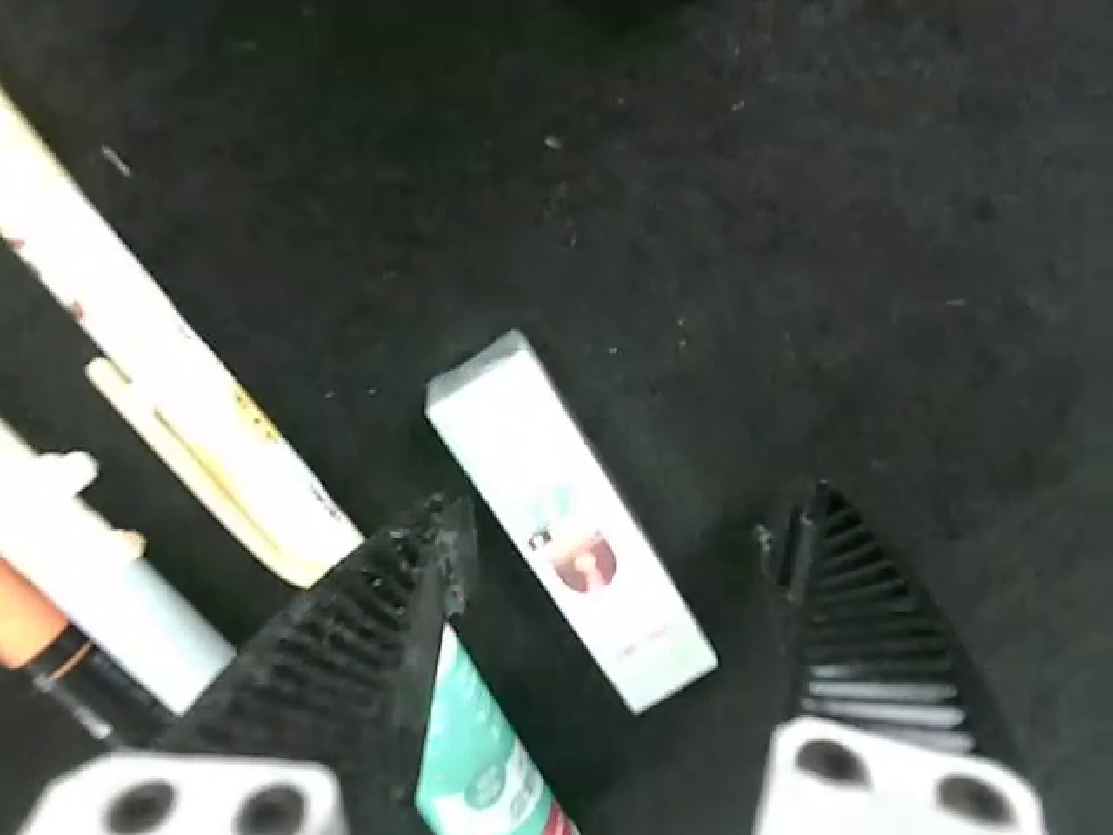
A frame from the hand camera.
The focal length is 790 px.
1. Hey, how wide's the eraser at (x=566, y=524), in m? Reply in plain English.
Measured across, the eraser at (x=566, y=524) comes to 0.018 m.
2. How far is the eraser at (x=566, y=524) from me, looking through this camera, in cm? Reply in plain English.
The z-distance from the camera to the eraser at (x=566, y=524) is 11.9 cm.
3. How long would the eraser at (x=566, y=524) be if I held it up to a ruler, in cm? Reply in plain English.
At its longest, the eraser at (x=566, y=524) measures roughly 6.5 cm.
